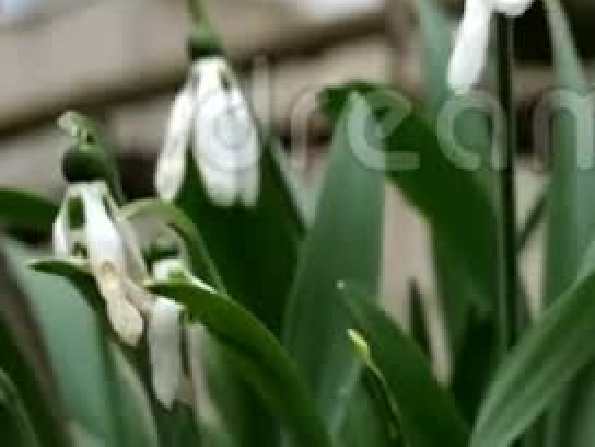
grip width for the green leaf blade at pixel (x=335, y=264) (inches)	0.5
